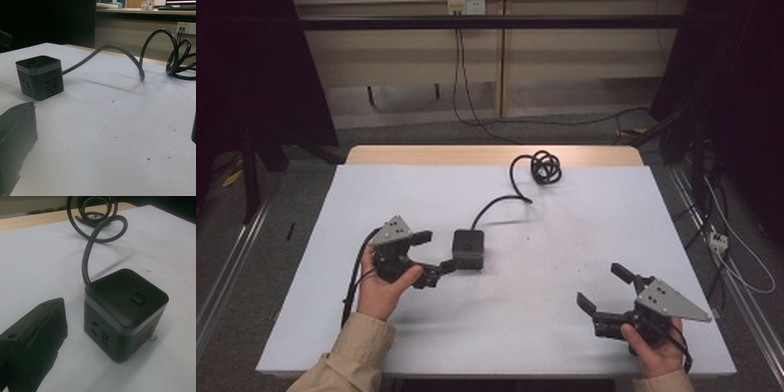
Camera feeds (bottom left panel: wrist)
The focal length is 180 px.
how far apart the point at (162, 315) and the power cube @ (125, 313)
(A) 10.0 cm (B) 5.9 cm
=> A
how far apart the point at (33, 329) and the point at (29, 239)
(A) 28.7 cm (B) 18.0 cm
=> A
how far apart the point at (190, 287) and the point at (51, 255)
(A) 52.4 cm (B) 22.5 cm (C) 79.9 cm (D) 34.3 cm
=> B
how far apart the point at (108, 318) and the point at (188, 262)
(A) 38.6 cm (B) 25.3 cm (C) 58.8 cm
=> B
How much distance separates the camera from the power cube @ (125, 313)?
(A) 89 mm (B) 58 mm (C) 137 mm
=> C
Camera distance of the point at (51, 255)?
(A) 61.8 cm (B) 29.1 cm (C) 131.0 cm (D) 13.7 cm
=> B
